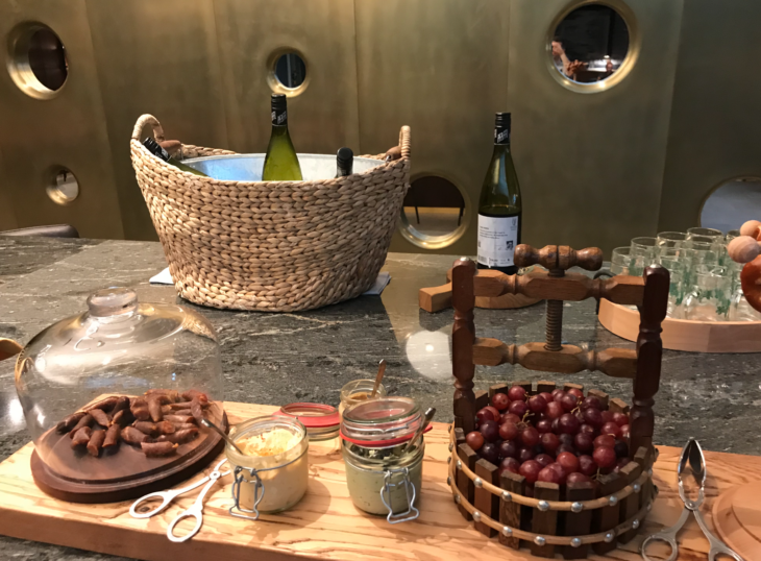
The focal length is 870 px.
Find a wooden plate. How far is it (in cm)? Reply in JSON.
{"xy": [121, 466], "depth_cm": 106.4}
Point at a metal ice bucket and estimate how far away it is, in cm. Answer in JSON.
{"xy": [255, 165], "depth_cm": 186.0}
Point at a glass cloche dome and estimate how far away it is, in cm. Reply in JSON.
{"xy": [112, 367], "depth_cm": 114.2}
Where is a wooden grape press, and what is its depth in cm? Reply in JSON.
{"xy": [551, 502], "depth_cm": 92.7}
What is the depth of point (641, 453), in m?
0.96
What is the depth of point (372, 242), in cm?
157.9
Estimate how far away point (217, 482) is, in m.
1.07
